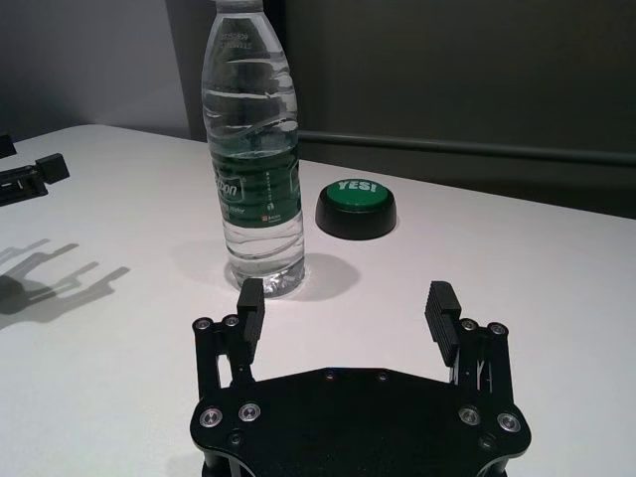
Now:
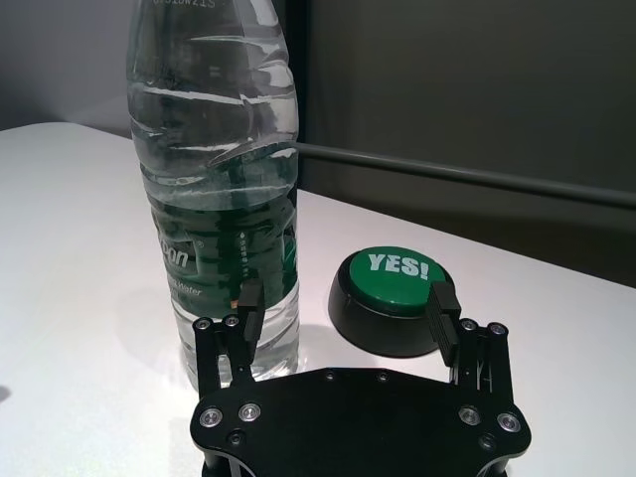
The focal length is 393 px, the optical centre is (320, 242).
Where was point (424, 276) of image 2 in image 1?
[373, 190]
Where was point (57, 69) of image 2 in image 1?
[88, 81]
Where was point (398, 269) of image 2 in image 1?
[357, 187]
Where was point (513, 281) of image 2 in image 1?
[440, 199]
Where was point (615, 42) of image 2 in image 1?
[528, 31]
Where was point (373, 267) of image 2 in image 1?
[341, 188]
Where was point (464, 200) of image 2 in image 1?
[428, 168]
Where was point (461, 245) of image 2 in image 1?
[407, 182]
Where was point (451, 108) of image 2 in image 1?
[409, 92]
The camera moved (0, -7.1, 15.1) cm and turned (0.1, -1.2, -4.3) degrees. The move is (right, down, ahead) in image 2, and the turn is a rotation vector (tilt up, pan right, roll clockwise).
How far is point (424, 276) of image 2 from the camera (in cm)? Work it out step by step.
Same point in image 1: (373, 190)
Lens distortion: small
With the camera's turn undone = (373, 190) rotated by (-0.1, 1.2, 4.3) degrees = (385, 195)
Shift in y = 195 - 276 = -81 px
Pixels from centre = 195 - 242 = -47 px
Depth = (focal length × move down - pixels from centre × move ahead) / shift = (393 × (-7.1) - (-47) × 15.1) / (-81) = (-2790.3 - (-709.7)) / (-81) = -2080.6 / (-81) = 25.7 cm
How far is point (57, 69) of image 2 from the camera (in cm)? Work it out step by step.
Same point in image 1: (88, 81)
Lens distortion: small
With the camera's turn undone = (88, 81) rotated by (-0.1, 1.2, 4.3) degrees = (112, 67)
Shift in x = 112 - 57 = 55 px
Pixels from centre = 112 - 320 = -208 px
Depth = (focal length × move right - pixels from centre × move ahead) / shift = (393 × 0 - (-208) × 15.1) / 55 = (0 - (-3140.8)) / 55 = 3140.8 / 55 = 57.1 cm
